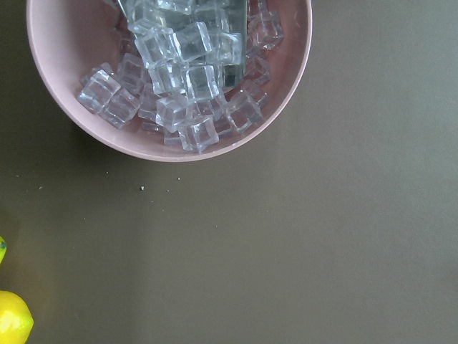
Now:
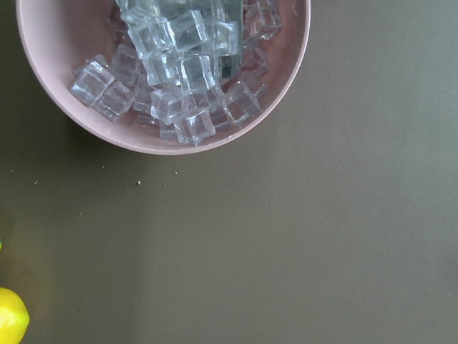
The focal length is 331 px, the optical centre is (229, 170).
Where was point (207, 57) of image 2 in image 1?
[211, 67]
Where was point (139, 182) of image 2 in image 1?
[142, 187]
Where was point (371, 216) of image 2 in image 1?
[370, 222]
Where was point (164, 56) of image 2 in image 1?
[169, 65]
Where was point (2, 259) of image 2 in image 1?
[6, 262]
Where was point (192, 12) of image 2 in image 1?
[198, 24]
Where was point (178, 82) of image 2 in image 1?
[183, 91]
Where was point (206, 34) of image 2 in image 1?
[211, 44]
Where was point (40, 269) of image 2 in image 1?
[43, 273]
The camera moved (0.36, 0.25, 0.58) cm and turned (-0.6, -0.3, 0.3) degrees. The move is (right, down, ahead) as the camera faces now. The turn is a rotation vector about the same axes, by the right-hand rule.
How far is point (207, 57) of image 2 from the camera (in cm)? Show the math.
Same point in image 1: (211, 67)
Lens distortion: small
With the camera's turn undone = (211, 67) rotated by (0.6, 0.3, -0.3) degrees = (212, 63)
Shift in y = 63 - 57 = 6 px, too small to triangulate
Depth ≈ 23.8 cm
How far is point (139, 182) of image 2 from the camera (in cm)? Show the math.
Same point in image 1: (142, 187)
Lens distortion: small
With the camera's turn undone = (142, 187) rotated by (0.6, 0.3, -0.3) degrees = (144, 184)
Shift in x = 144 - 139 = 5 px, too small to triangulate
Depth ≈ 32.7 cm
